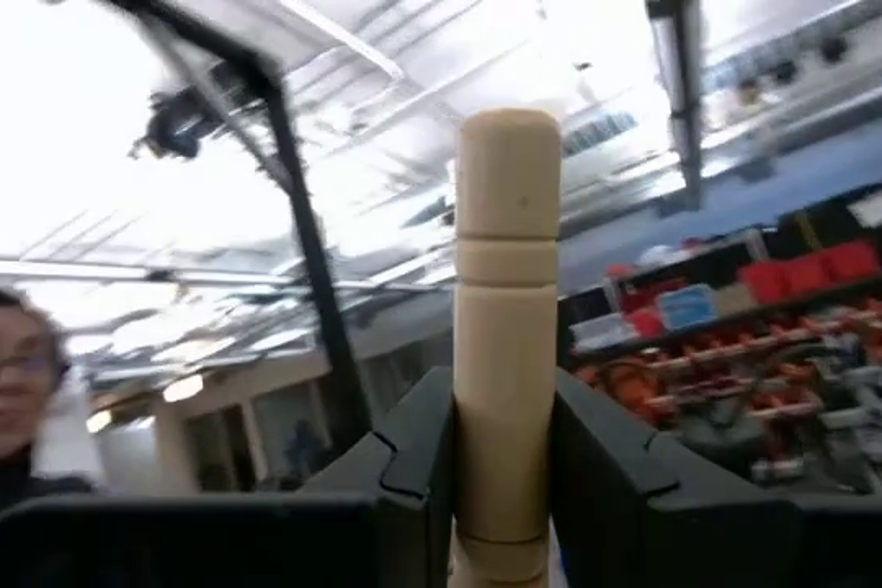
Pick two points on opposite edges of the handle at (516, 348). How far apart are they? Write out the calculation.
Actual span ≈ 1.7 cm
Endpoints: (454, 347), (556, 350)
Span in the image = √((556 - 454)² + (350 - 347)²) = 102 px
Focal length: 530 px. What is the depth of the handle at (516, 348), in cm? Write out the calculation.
Depth = focal length · actual span / span in the image = 530 · 1.7 / 102 = 8.8 cm
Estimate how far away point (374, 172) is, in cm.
378.3
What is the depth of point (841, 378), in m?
1.842
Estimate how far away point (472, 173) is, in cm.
8.2
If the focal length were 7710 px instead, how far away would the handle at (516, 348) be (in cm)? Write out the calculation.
Depth = focal length · actual span / span in the image = 7710 · 1.7 / 102 = 128.5 cm
